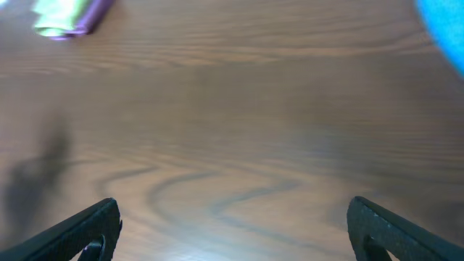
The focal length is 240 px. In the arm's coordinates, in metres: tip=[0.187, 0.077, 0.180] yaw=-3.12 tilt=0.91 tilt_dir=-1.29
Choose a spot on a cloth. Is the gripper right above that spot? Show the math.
Cloth: pixel (442, 11)
Spot straight below the gripper: (283, 231)
Gap right in the image ≈ 0.222 m
Gap up in the image ≈ 0.254 m
Image right, in the arm's axes = (cos(yaw), sin(yaw)) = (cos(-3.12), sin(-3.12)) = (-1.000, -0.022)
Image up, in the arm's axes = (-sin(yaw), cos(yaw)) = (0.022, -1.000)
Move = gap right * image right + gap up * image up = 0.222 * (-1.000, -0.022) + 0.254 * (0.022, -1.000) = (-0.216, -0.259) m
Goal = tip + move = (0.187, 0.077) + (-0.216, -0.259) = (-0.029, -0.182) m
Distance to move = sqrt((-0.216)^2 + (-0.259)^2) = 0.337 m
Lined up (within 0.02 m)? 0.337 >= 0.02, so no
